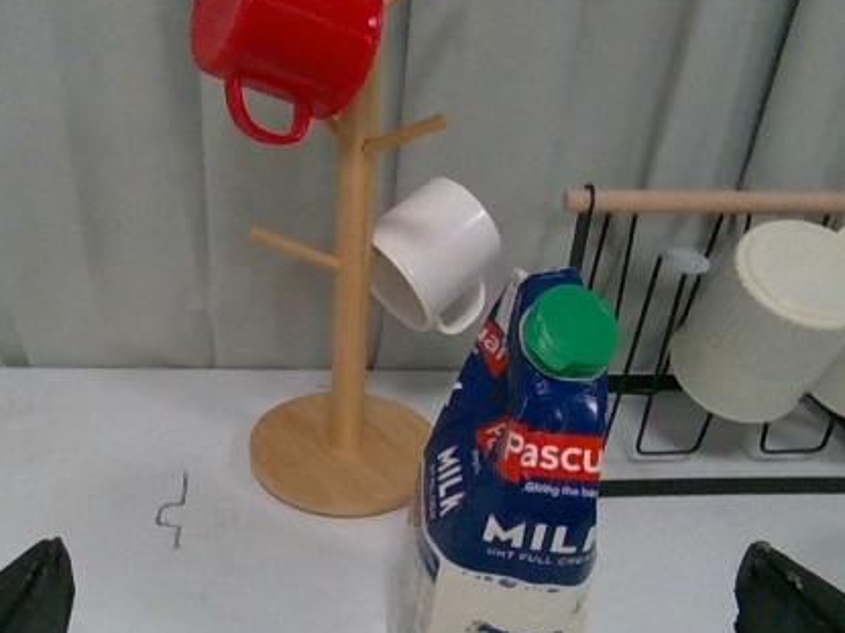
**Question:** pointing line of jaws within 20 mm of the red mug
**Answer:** nope

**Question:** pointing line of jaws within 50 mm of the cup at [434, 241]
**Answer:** nope

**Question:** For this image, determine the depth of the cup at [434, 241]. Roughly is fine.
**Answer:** 465 mm

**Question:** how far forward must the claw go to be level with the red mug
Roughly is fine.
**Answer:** 309 mm

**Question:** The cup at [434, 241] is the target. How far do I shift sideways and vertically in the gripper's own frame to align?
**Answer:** right 60 mm and down 96 mm

